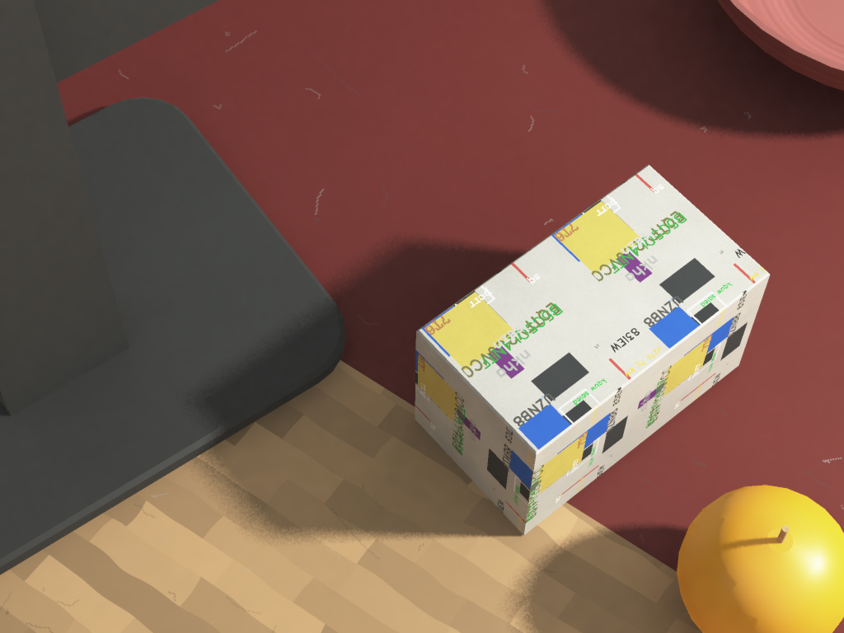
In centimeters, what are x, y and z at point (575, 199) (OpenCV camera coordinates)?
(6.8, -5.2, 76.1)

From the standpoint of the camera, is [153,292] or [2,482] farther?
[153,292]

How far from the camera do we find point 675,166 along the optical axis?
30.37 inches

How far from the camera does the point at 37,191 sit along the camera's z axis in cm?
59.5

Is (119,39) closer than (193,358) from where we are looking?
Yes

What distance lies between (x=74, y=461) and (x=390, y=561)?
0.432 ft

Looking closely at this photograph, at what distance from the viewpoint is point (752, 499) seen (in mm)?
628

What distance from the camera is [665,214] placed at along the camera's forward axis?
669 millimetres

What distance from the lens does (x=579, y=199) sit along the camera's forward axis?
0.762 meters

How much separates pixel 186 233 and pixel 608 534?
0.221 m

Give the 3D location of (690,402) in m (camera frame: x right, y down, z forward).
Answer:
(0.110, 0.035, 0.707)

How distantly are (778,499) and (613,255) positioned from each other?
11.1 cm

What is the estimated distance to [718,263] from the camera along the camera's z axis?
0.658 m

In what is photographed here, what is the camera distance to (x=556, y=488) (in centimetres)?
66.2

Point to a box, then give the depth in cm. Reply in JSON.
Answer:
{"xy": [585, 346], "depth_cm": 63.8}

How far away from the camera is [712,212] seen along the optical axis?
2.489 ft

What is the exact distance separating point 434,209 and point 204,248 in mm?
103

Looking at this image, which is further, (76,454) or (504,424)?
(76,454)
